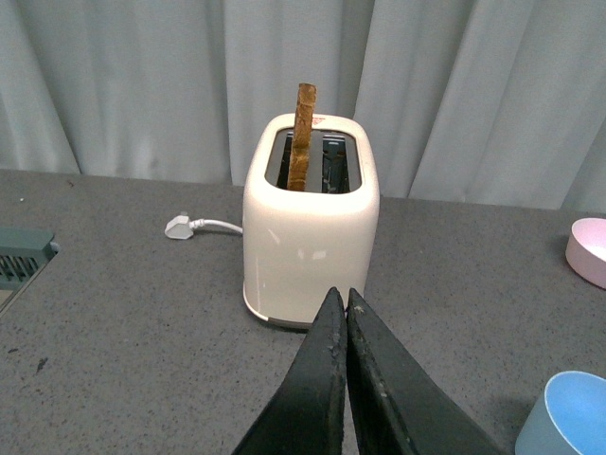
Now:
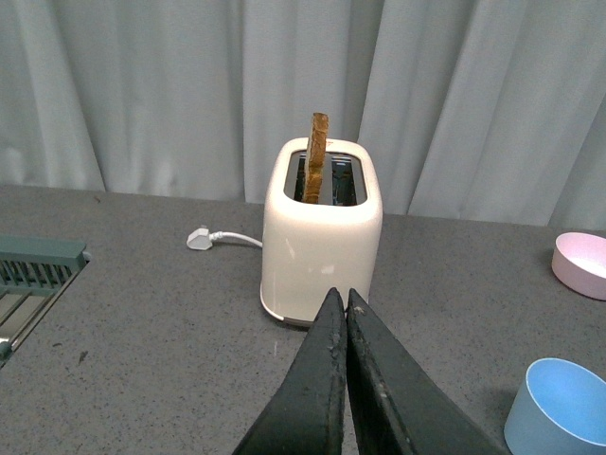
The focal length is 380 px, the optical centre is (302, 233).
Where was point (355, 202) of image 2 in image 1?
[348, 188]
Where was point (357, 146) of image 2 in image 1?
[352, 122]
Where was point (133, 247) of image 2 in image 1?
[106, 237]
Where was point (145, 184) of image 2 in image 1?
[123, 166]
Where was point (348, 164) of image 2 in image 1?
[342, 143]
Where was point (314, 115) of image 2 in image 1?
[300, 86]
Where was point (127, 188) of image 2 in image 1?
[103, 170]
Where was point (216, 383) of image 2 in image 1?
[191, 394]
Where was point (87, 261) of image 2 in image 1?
[56, 252]
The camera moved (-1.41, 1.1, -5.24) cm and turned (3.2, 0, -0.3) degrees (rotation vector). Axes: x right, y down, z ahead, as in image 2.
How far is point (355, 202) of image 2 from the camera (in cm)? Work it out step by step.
In image 1: (348, 188)
Lens distortion: small
Without the rotation = (348, 188) rotated by (-3.2, 0, 0.3) degrees = (348, 210)
Shift in y = 210 − 202 = 8 px, too small to triangulate
Estimated depth ≈ 40.6 cm
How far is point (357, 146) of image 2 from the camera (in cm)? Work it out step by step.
In image 1: (352, 122)
Lens distortion: small
Without the rotation = (352, 122) rotated by (-3.2, 0, 0.3) degrees = (352, 145)
Shift in x = 352 − 357 = -5 px, too small to triangulate
Estimated depth ≈ 51.2 cm
